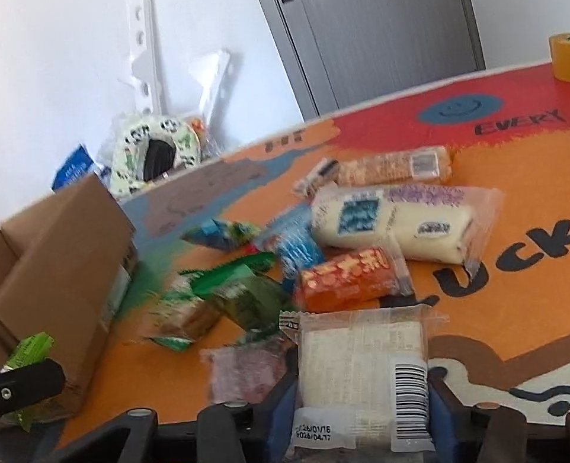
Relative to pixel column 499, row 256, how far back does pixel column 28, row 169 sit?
185.3 cm
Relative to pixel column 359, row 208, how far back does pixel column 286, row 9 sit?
143.7 cm
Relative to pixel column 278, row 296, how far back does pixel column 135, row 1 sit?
142.8 cm
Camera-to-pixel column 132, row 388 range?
26.5 cm
